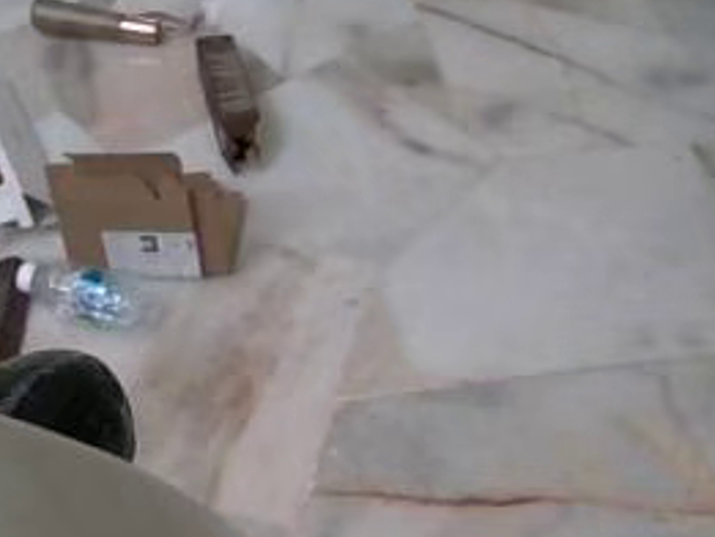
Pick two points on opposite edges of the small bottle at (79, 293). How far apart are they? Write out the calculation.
True size ≈ 11.7 cm
Endpoints: (15, 277), (137, 308)
Apparent size = √((137 − 15)² + (308 − 277)²) = 126 px
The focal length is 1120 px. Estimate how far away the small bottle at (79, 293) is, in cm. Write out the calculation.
Distance from the camera = focal length × true size ÷ apparent size = 1120 × 11.7 ÷ 126 = 104.0 cm
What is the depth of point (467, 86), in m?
1.245
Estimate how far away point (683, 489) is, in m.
0.902
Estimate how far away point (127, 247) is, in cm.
102.4
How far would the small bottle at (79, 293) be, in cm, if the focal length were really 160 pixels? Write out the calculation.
Distance from the camera = focal length × true size ÷ apparent size = 160 × 11.7 ÷ 126 = 14.9 cm
